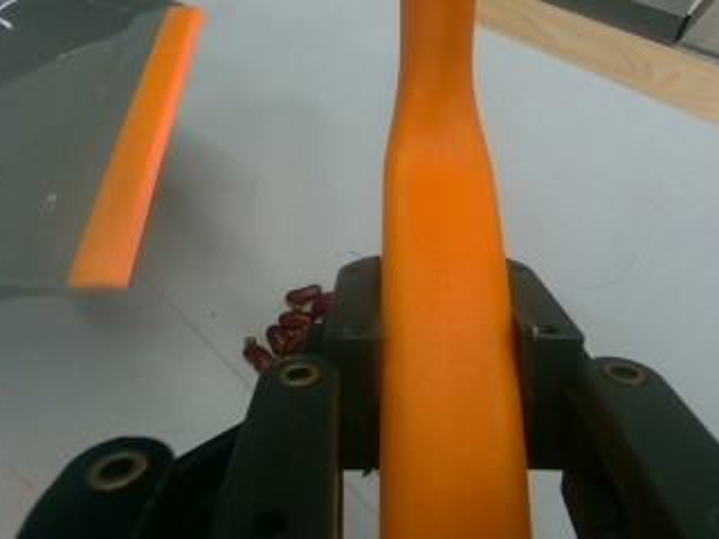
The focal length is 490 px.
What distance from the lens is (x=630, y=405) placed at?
6.2cm

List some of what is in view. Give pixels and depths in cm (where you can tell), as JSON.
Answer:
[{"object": "beans", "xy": [288, 322], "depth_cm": 22.9}, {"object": "dustpan", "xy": [14, 169]}]

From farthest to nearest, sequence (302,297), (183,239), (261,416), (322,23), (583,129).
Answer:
(322,23), (583,129), (183,239), (302,297), (261,416)

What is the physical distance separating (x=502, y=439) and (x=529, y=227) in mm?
200

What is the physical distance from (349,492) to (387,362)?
128 mm

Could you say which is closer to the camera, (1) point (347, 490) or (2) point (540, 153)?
(1) point (347, 490)

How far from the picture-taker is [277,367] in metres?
0.07

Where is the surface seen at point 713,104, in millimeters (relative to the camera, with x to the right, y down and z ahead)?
(251, -117, 330)

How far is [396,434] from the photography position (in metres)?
0.07

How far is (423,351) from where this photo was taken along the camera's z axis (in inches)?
3.17

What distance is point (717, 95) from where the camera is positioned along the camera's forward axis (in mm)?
335

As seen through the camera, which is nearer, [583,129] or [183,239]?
[183,239]

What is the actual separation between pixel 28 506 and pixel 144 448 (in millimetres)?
183

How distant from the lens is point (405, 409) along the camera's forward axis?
3.00 inches

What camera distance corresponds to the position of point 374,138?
303 mm

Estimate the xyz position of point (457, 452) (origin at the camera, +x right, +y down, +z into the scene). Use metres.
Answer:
(0.015, 0.027, 0.072)

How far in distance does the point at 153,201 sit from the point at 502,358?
256 mm

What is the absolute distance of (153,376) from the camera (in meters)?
0.22
